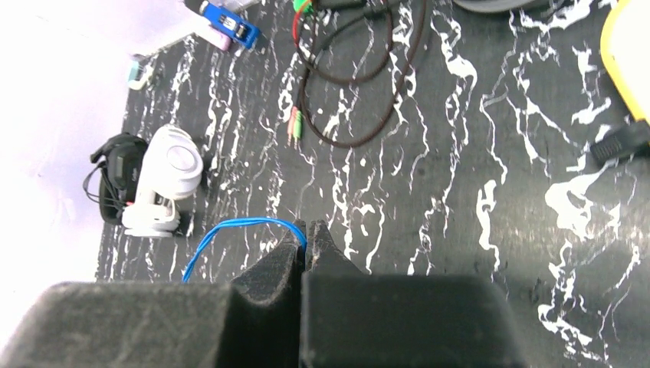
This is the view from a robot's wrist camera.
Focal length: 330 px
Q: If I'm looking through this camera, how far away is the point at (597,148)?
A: About 21.1cm.
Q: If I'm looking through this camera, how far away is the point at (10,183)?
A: About 65.9cm.
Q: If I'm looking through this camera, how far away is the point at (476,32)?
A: About 28.2cm.
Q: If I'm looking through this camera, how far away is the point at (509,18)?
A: About 26.7cm.
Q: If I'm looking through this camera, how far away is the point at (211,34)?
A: About 55.3cm.
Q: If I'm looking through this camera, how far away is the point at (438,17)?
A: About 30.8cm.
